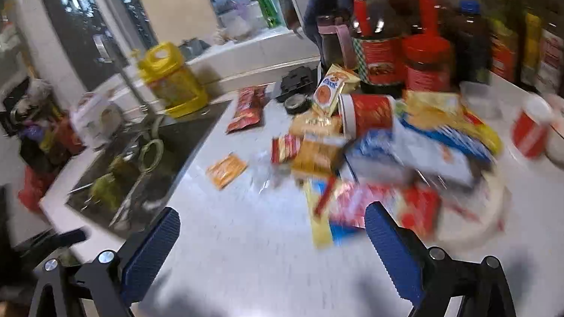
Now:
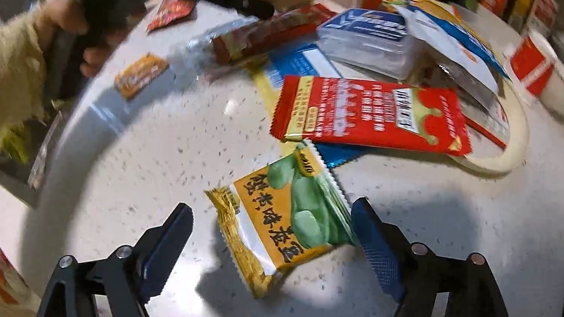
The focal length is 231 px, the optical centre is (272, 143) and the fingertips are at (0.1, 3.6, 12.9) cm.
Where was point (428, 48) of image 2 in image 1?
[411, 166]
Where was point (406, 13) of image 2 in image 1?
[400, 135]
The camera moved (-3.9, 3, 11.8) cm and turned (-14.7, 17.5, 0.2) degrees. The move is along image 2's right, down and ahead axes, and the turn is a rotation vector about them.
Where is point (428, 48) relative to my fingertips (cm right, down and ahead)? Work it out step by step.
In image 1: (411, 166)
Lens distortion: too large to triangulate
Depth by eye ~ 12.3 cm
Right of the camera ~ 10.8 cm
Down from the camera ~ -6.6 cm
From the fingertips = (right, down, depth) - fingertips = (10.8, -6.6, 12.3) - (0.1, 3.6, 12.9) = (10.7, -10.2, -0.6) cm
Would closing now pinch that exact spot? no
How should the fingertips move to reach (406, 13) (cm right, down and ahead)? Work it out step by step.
In image 1: (400, 135)
Lens distortion: too large to triangulate
Depth by eye ~ 13.5 cm
Right of the camera ~ 10.4 cm
Down from the camera ~ -10.1 cm
From the fingertips = (right, down, depth) - fingertips = (10.4, -10.1, 13.5) - (0.1, 3.6, 12.9) = (10.3, -13.7, 0.6) cm
Would closing now pinch that exact spot? no
